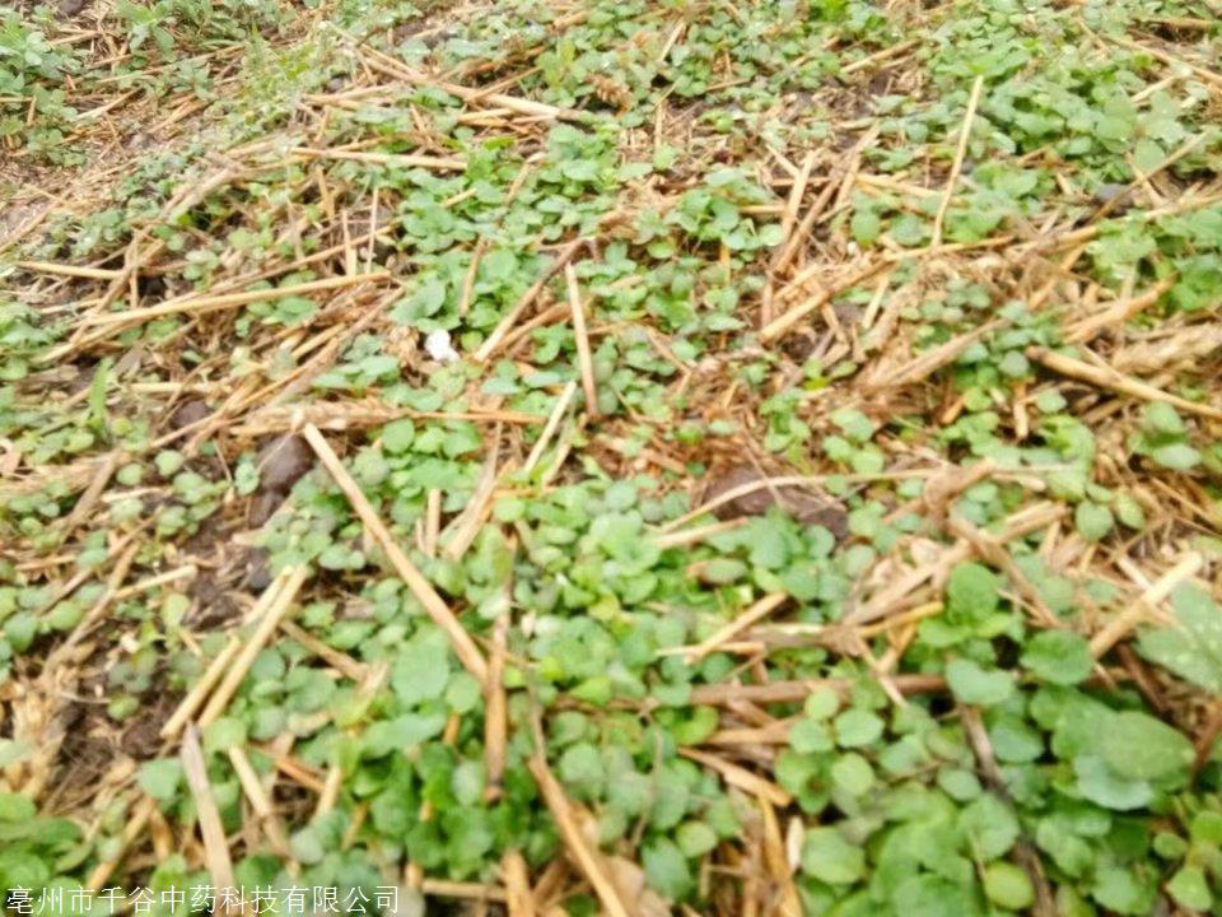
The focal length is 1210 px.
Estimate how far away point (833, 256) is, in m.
0.75
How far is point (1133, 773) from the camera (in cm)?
49.7
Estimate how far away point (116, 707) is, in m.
0.59
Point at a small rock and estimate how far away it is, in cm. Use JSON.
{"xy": [775, 497], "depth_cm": 62.0}
